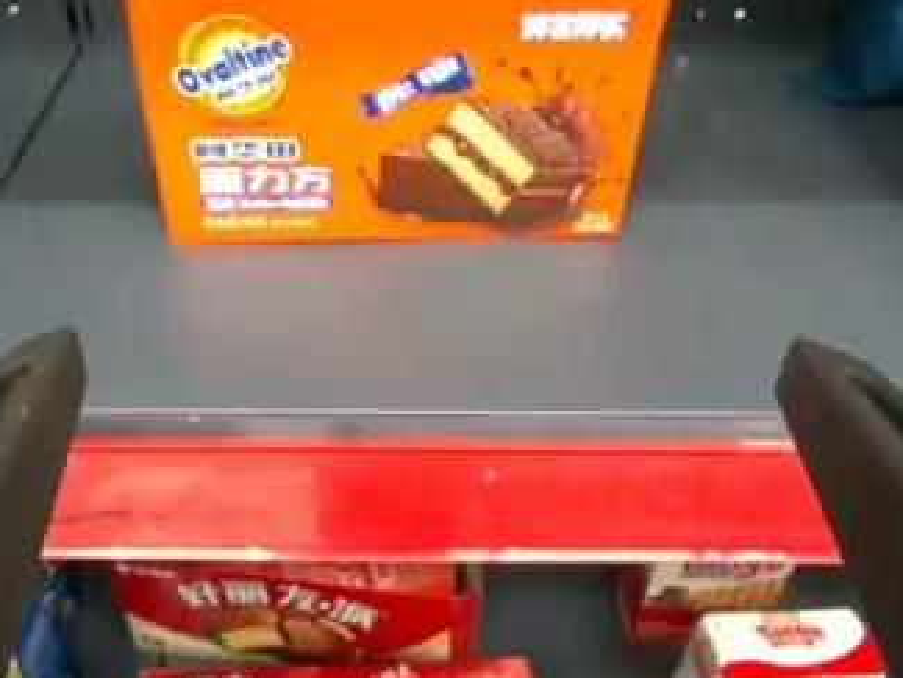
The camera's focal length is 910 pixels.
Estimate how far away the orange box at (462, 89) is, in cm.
31.8
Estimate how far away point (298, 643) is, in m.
0.650
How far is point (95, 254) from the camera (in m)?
0.354
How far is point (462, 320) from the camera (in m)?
0.322
